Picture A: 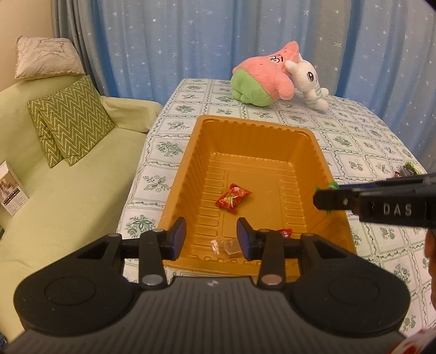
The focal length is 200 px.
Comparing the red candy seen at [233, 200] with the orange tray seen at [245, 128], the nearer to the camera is the red candy.
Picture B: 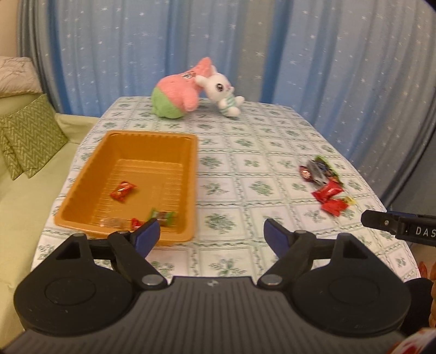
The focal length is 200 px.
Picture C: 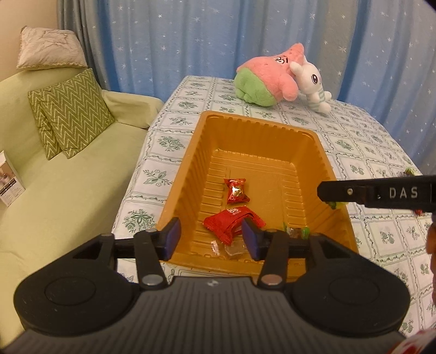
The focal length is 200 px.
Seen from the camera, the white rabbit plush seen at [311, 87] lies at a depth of 499 mm.
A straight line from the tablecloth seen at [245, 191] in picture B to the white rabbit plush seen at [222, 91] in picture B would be 368 mm long.
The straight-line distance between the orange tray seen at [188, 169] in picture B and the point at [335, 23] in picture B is 993 mm.
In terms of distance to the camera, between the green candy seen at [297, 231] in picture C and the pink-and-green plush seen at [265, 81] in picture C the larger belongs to the pink-and-green plush.
